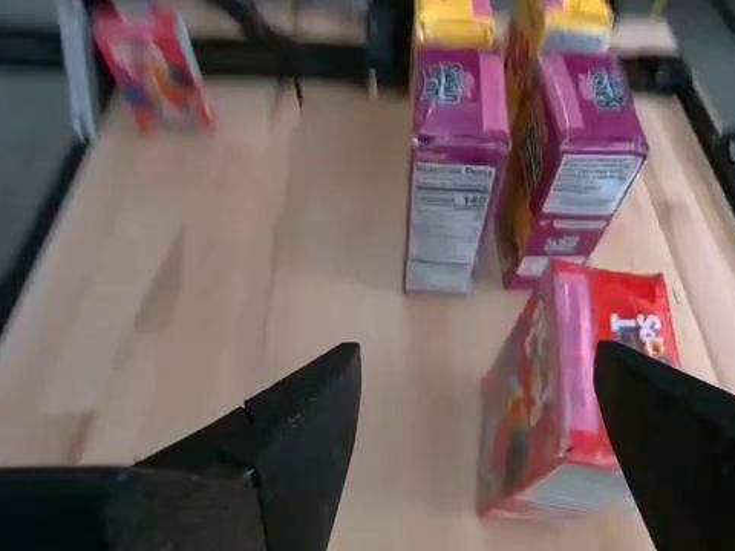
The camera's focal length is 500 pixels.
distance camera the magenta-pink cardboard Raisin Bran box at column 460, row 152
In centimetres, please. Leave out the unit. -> 21.1
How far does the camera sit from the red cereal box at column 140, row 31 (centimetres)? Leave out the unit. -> 47.1
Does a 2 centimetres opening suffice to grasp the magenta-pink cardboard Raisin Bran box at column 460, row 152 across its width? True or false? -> False
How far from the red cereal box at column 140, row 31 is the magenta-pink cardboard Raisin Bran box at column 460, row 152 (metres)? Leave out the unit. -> 0.432
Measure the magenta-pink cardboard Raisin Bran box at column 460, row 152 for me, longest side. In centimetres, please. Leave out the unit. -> 13.3
